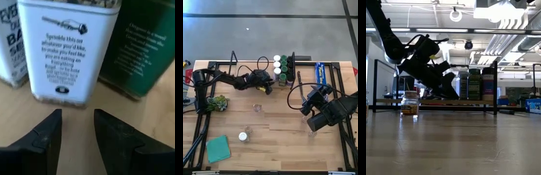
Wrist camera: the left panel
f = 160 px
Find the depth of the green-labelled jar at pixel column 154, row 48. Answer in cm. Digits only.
9.5
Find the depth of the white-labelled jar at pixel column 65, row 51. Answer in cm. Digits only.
7.8
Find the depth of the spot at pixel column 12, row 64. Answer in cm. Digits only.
10.1
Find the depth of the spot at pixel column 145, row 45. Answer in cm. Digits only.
9.6
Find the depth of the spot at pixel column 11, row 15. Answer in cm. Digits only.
7.9
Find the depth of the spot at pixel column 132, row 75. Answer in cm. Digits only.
11.3
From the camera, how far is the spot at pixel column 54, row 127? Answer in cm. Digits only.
7.4
